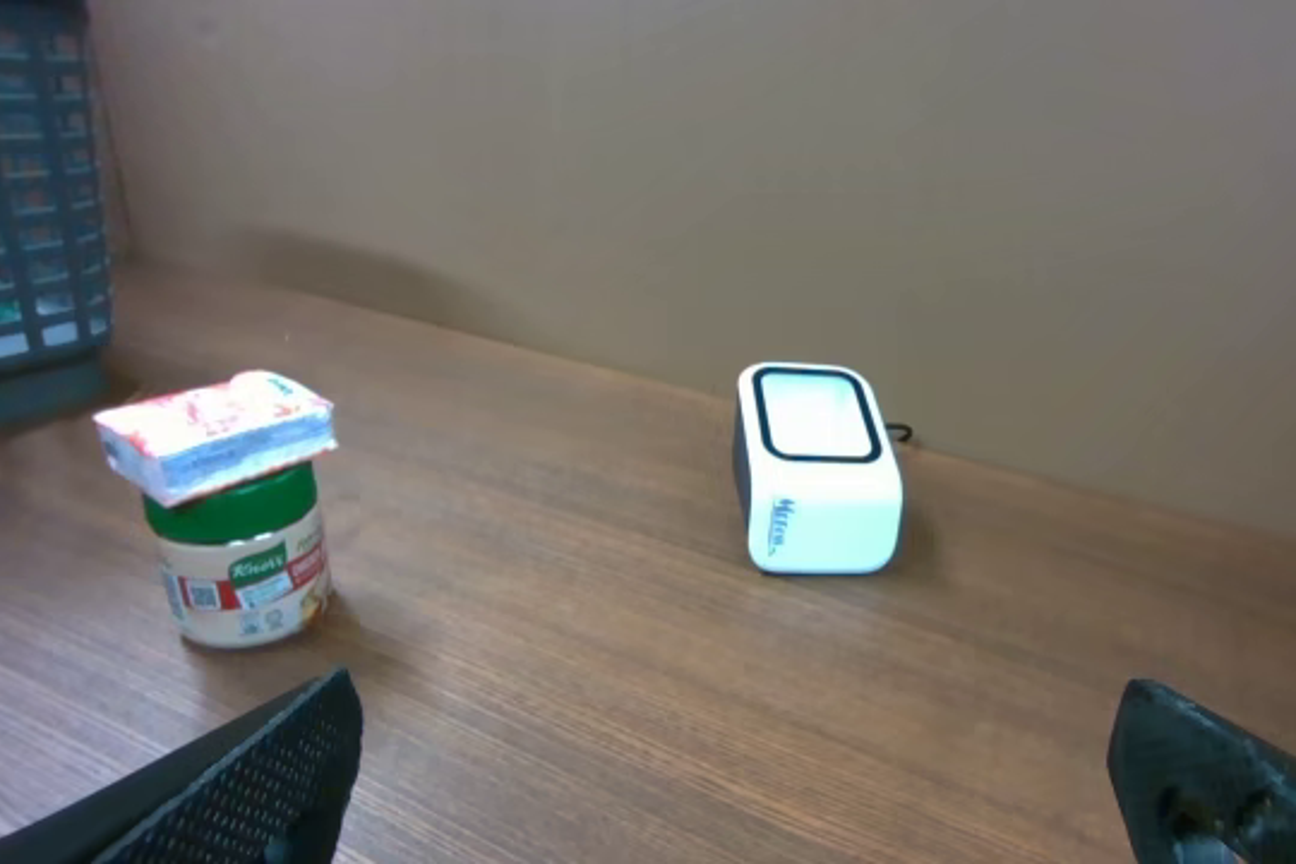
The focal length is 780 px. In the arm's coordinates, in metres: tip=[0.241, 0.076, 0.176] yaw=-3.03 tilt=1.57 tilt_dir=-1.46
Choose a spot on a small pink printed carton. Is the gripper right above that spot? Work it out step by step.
Small pink printed carton: at (212, 435)
Where the gripper would land: below the picture
Offset right in the picture ≈ -0.202 m
Offset up in the picture ≈ 0.205 m
Picture right, in the arm's axes = (cos(yaw), sin(yaw)) = (cos(-3.03), sin(-3.03)) = (-0.994, -0.111)
Picture up, in the arm's axes = (-sin(yaw), cos(yaw)) = (0.111, -0.994)
Move = offset right × picture right + offset up × picture up = -0.202 × (-0.994, -0.111) + 0.205 × (0.111, -0.994) = (0.224, -0.181) m
Target = tip + move = (0.241, 0.076) + (0.224, -0.181) = (0.465, -0.105) m
Length of the move = √(0.224² + (-0.181)²) = 0.288 m
Lined up (within 0.02 m)? 0.288 ≥ 0.02, so no
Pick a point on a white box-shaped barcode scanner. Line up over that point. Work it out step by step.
White box-shaped barcode scanner: at (817, 469)
Where the gripper would land: below the picture
Offset right in the picture ≈ 0.059 m
Offset up in the picture ≈ 0.325 m
Picture right, in the arm's axes = (cos(yaw), sin(yaw)) = (cos(-3.03), sin(-3.03)) = (-0.994, -0.111)
Picture up, in the arm's axes = (-sin(yaw), cos(yaw)) = (0.111, -0.994)
Move = offset right × picture right + offset up × picture up = 0.059 × (-0.994, -0.111) + 0.325 × (0.111, -0.994) = (-0.023, -0.330) m
Target = tip + move = (0.241, 0.076) + (-0.023, -0.330) = (0.218, -0.254) m
Length of the move = √((-0.023)² + (-0.330)²) = 0.331 m
Lined up to begin with (within 0.02 m)? 0.331 ≥ 0.02, so no
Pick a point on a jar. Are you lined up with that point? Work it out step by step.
Jar: at (241, 538)
Where the gripper would land: below the picture
Offset right in the picture ≈ -0.200 m
Offset up in the picture ≈ 0.208 m
Picture right, in the arm's axes = (cos(yaw), sin(yaw)) = (cos(-3.03), sin(-3.03)) = (-0.994, -0.111)
Picture up, in the arm's axes = (-sin(yaw), cos(yaw)) = (0.111, -0.994)
Move = offset right × picture right + offset up × picture up = -0.200 × (-0.994, -0.111) + 0.208 × (0.111, -0.994) = (0.222, -0.185) m
Target = tip + move = (0.241, 0.076) + (0.222, -0.185) = (0.463, -0.109) m
Length of the move = √(0.222² + (-0.185)²) = 0.289 m
Lined up (within 0.02 m)? 0.289 ≥ 0.02, so no
